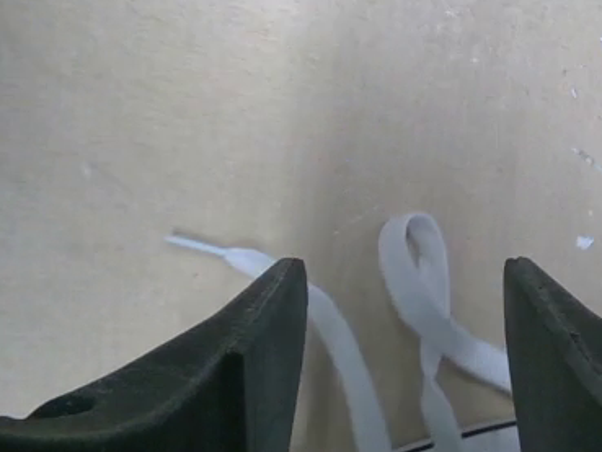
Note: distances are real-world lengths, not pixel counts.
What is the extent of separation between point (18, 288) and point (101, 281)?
2.1cm

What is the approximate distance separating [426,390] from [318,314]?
46mm

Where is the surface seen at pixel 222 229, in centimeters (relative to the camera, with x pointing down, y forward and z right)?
(0.1, 21.8, -2.2)

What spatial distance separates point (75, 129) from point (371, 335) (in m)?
0.11

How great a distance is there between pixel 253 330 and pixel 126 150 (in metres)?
0.12

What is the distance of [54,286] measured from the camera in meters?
0.21

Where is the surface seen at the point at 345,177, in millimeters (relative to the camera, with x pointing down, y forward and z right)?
(-15, 223, 14)

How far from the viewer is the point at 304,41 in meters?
0.22

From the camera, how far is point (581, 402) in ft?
0.26

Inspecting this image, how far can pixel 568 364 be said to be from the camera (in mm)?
87

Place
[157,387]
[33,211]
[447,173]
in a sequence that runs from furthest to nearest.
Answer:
[447,173] > [33,211] > [157,387]

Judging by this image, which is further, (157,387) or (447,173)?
(447,173)

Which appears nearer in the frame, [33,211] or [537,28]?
[33,211]

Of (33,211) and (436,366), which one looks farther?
(436,366)

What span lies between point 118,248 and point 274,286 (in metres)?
0.10

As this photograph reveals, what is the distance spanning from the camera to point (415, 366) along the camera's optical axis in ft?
0.77

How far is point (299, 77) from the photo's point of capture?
217mm

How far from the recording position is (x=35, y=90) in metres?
0.20

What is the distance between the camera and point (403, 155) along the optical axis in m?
0.23

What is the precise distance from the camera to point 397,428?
23.6cm

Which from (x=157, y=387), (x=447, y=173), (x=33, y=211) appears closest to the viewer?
(x=157, y=387)

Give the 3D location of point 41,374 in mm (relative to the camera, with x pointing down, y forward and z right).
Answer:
(42, 214, -72)

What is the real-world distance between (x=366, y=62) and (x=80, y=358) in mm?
121
